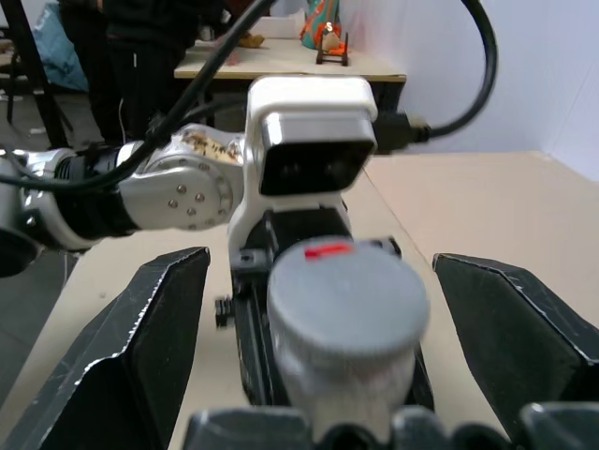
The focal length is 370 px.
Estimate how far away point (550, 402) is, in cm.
6.4
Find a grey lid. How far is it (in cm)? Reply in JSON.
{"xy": [357, 304], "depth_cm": 9.9}
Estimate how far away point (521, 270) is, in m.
0.077
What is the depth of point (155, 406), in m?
0.066
